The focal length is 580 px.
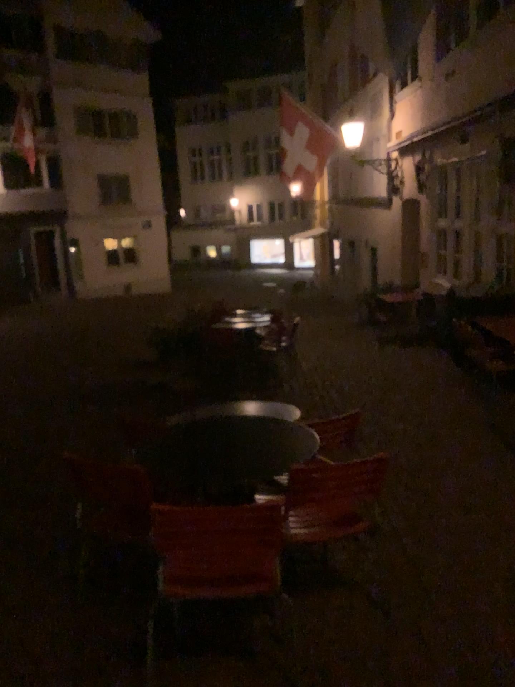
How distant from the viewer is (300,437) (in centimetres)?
255

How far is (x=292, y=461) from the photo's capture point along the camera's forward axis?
2357 mm

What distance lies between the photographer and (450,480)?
3.90 m

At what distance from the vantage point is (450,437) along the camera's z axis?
15.5 feet

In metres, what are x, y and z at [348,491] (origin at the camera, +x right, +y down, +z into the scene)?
(0.38, 0.64, 2.40)

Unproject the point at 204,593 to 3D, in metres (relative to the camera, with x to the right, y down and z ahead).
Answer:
(-0.18, 0.90, 2.03)

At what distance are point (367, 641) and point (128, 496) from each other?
3.71 ft

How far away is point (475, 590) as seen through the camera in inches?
104

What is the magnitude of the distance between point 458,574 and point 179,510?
1639mm

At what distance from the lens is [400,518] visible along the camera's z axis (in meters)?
3.41

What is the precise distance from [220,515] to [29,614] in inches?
50.4

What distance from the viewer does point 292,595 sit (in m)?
2.67

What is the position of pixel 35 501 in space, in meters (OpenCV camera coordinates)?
(-1.43, 1.07, 3.74)

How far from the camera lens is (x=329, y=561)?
2.97 meters

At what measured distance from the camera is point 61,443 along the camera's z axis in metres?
4.94
